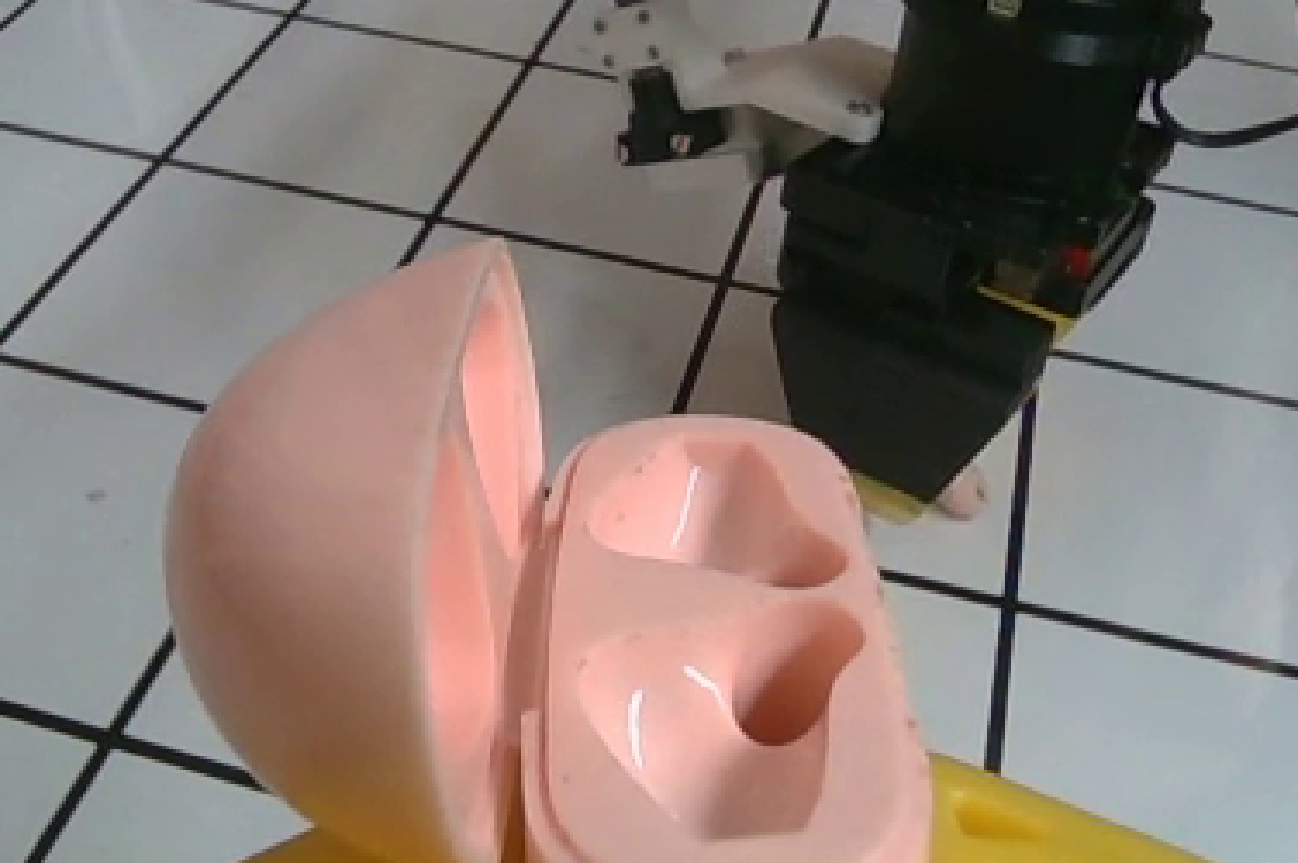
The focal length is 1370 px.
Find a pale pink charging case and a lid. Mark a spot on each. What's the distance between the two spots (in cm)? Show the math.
Pale pink charging case: pixel (654, 654), depth: about 7.7 cm
Lid: pixel (353, 516), depth: about 6.2 cm
Difference across the image: about 1.6 cm
Depth difference = 7.7 - 6.2 = 1.5 cm
Total distance = sqrt(difference across the image^2 + depth difference^2) = sqrt(1.6^2 + 1.5^2) = 2.2 cm
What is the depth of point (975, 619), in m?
0.353
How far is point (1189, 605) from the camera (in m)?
0.360
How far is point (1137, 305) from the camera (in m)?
0.445
